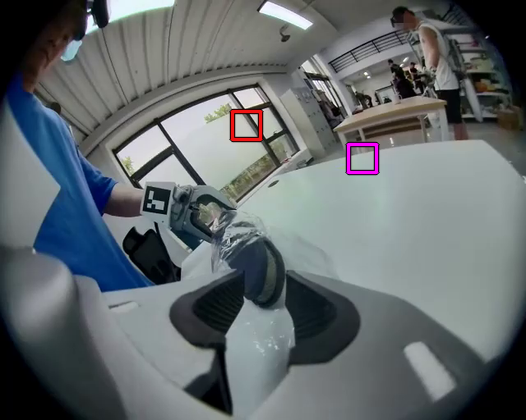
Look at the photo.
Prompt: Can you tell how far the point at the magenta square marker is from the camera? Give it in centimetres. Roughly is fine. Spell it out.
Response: twenty-eight centimetres

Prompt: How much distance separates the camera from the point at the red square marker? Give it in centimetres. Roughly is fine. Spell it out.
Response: two hundred forty-four centimetres

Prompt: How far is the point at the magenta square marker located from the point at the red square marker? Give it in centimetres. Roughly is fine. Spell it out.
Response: two hundred eighty-five centimetres

